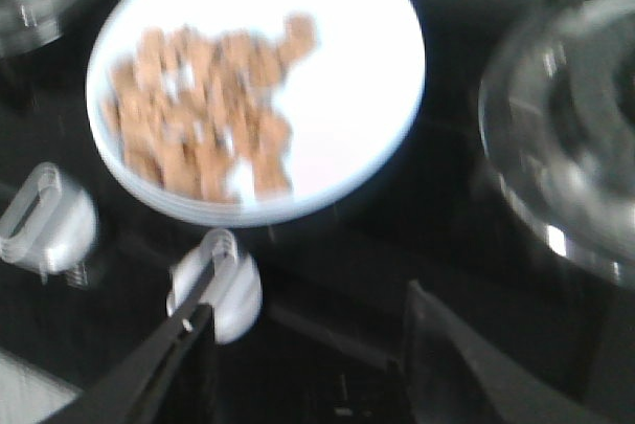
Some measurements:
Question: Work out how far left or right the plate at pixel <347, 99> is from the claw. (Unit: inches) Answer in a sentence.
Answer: The lateral offset of the plate at pixel <347, 99> from the gripper fingertips is 1.0 inches to the right.

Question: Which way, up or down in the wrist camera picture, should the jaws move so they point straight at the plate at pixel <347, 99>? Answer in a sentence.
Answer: In my own camera frame, to point at the plate at pixel <347, 99> I have to go up.

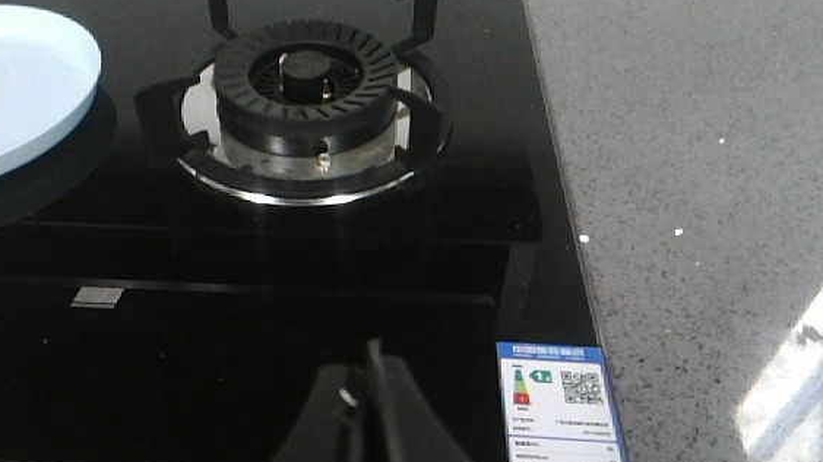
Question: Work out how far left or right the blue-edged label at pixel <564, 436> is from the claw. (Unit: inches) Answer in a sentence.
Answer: The lateral offset of the blue-edged label at pixel <564, 436> from the gripper fingertips is 3.2 inches to the right.

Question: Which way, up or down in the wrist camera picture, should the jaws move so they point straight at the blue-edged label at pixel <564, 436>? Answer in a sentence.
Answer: In my own camera frame, to point at the blue-edged label at pixel <564, 436> I have to go down.

